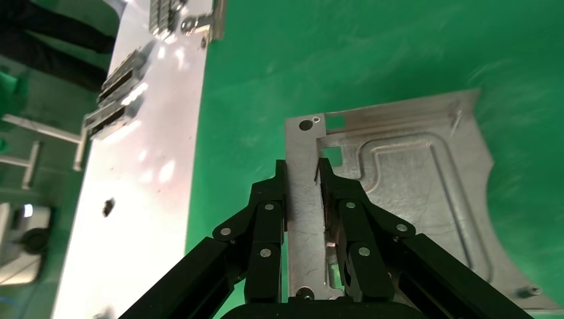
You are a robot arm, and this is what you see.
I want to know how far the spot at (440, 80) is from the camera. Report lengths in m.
Depth: 0.220 m.
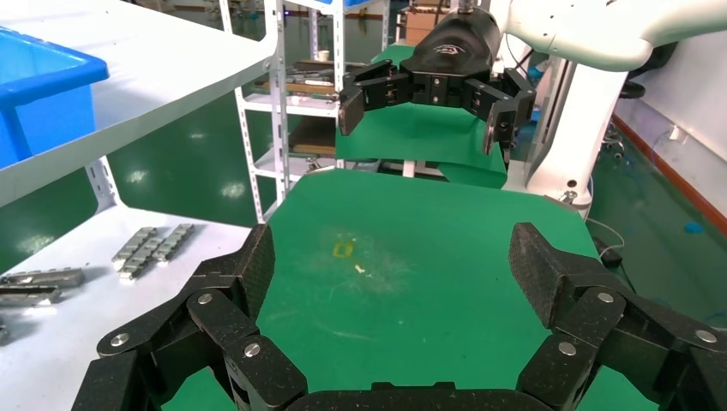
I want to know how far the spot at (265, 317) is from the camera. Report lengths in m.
Depth: 0.532 m.
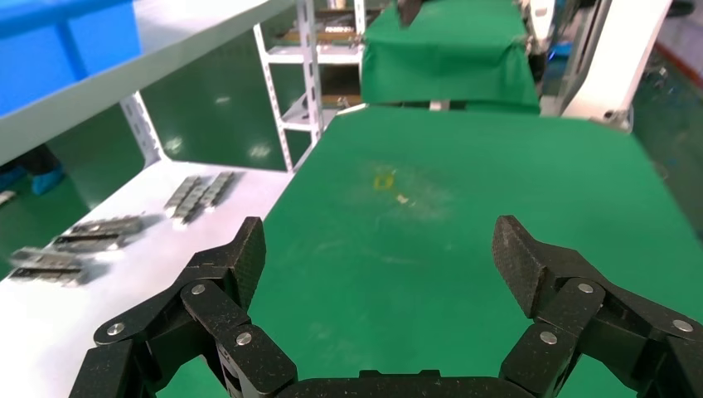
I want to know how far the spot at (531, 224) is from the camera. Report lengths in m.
Depth: 0.500 m.
